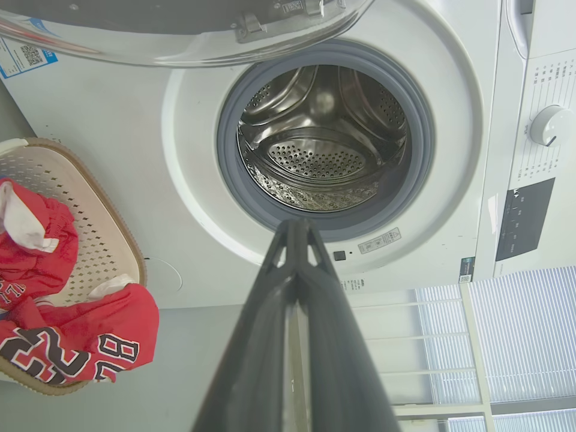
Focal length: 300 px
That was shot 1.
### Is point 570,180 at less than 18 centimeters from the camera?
no

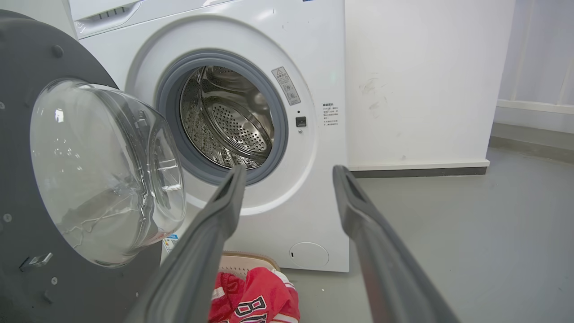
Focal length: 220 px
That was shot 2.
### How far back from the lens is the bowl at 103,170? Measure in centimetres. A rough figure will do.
30 centimeters

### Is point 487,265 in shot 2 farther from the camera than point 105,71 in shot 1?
yes

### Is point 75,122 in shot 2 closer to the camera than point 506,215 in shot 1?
yes

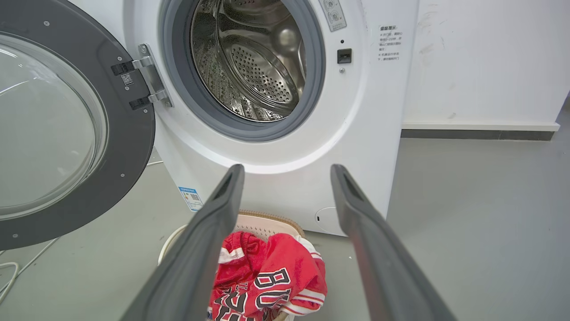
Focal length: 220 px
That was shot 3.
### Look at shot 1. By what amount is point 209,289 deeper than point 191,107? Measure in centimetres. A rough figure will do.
20 centimeters

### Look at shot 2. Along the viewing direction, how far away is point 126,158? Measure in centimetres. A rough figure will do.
34 centimeters

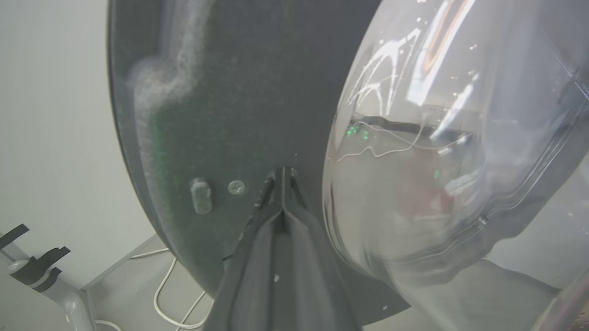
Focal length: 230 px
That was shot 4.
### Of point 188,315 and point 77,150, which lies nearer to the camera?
point 77,150

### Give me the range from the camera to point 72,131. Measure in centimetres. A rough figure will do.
45 centimeters

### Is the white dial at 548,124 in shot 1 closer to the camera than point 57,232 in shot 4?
yes

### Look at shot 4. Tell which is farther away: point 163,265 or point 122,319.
point 163,265

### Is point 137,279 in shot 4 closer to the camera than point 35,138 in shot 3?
no

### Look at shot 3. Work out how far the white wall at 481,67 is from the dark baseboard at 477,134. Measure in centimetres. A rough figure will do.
28 centimeters

